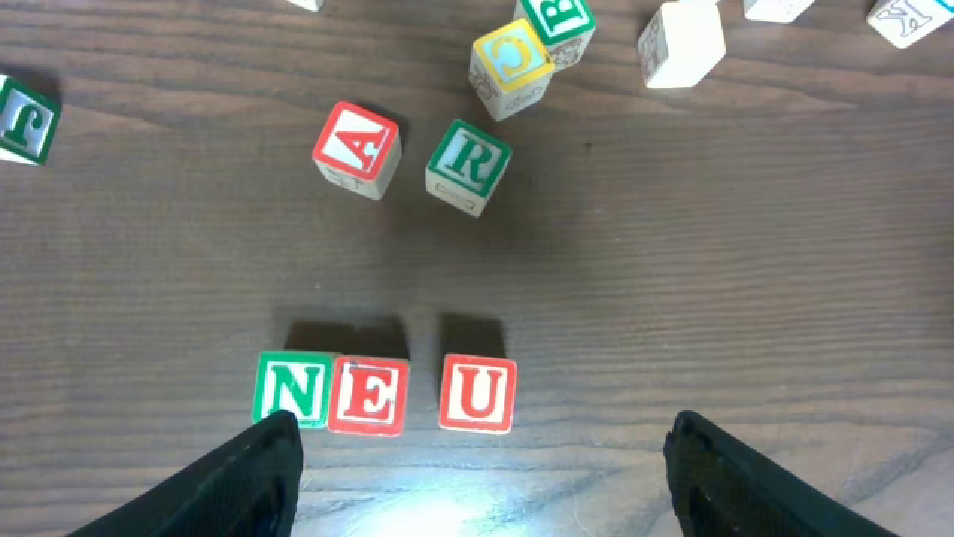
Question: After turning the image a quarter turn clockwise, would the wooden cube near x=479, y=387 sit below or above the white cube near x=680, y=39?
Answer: Above

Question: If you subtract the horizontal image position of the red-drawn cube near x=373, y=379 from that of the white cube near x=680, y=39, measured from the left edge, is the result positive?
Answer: Yes

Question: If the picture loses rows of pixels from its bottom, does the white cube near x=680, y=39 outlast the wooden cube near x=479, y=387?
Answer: Yes

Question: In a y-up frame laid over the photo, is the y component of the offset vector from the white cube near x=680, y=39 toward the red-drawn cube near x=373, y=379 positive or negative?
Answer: Negative

